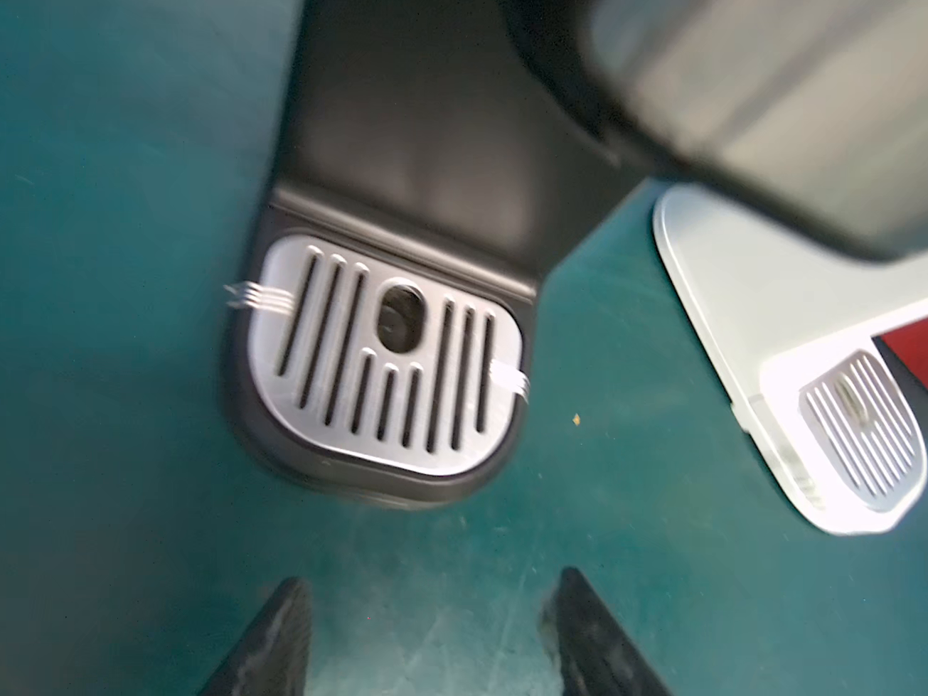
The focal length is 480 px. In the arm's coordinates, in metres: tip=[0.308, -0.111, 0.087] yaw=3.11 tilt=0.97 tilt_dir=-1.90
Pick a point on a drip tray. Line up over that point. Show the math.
Drip tray: at (384, 357)
Going straight down, the gripper lands at: (344, 542)
Error right in the picture ~ 0.006 m
Error up in the picture ~ 0.055 m
Picture right, in the arm's axes = (cos(yaw), sin(yaw)) = (cos(3.11), sin(3.11)) = (-1.000, 0.032)
Picture up, in the arm's axes = (-sin(yaw), cos(yaw)) = (-0.032, -1.000)
Move = error right * picture right + error up * picture up = 0.006 * (-1.000, 0.032) + 0.055 * (-0.032, -1.000) = (-0.008, -0.055) m
New position = tip + move = (0.308, -0.111) + (-0.008, -0.055) = (0.300, -0.166) m
Distance to move = sqrt((-0.008)**2 + (-0.055)**2) = 0.056 m
Already lined up (within 0.02 m)? 0.056 >= 0.02, so no
